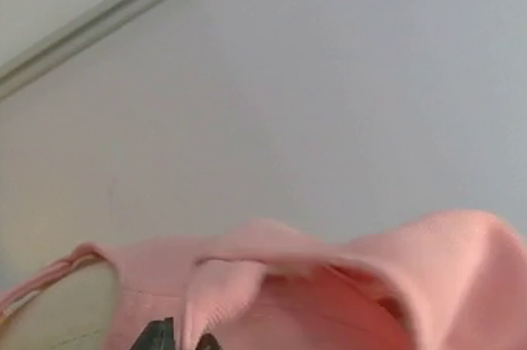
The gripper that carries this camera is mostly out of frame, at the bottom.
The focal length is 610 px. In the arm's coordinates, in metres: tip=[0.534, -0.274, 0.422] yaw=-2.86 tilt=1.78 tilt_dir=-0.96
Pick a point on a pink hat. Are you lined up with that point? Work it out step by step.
Pink hat: at (453, 322)
Spot straight below the gripper: (180, 339)
Error right in the image ≈ 0.055 m
Error up in the image ≈ 0.028 m
Image right, in the arm's axes = (cos(yaw), sin(yaw)) = (cos(-2.86), sin(-2.86)) = (-0.961, -0.278)
Image up, in the arm's axes = (-sin(yaw), cos(yaw)) = (0.278, -0.961)
Move = error right × image right + error up × image up = 0.055 × (-0.961, -0.278) + 0.028 × (0.278, -0.961) = (-0.045, -0.042) m
New position = tip + move = (0.534, -0.274) + (-0.045, -0.042) = (0.489, -0.316) m
Distance to move = √((-0.045)² + (-0.042)²) = 0.062 m
Lined up (within 0.02 m)? 0.062 ≥ 0.02, so no
